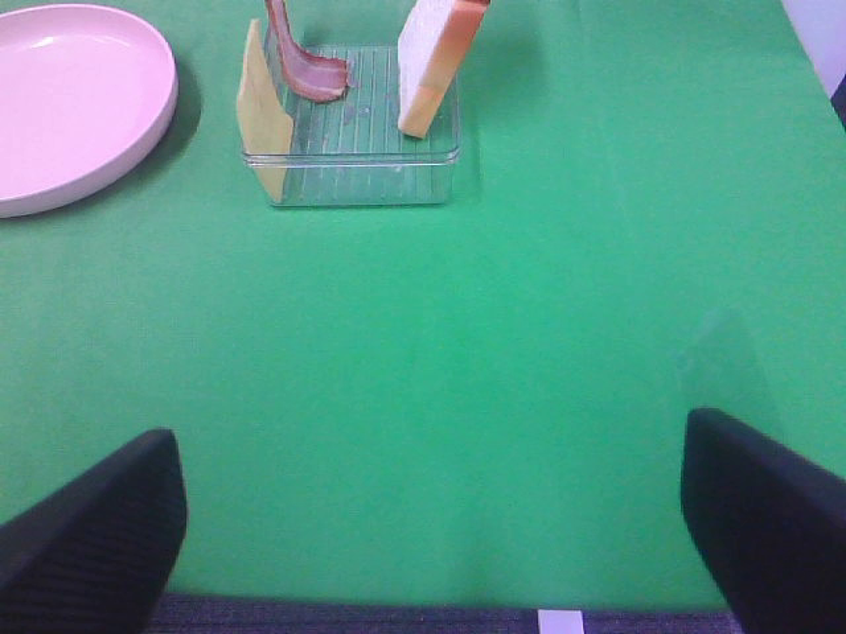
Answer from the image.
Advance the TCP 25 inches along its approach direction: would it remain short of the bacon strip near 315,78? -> no
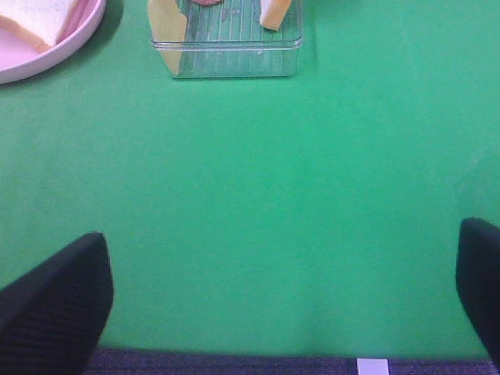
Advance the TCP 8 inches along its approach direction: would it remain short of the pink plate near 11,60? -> yes
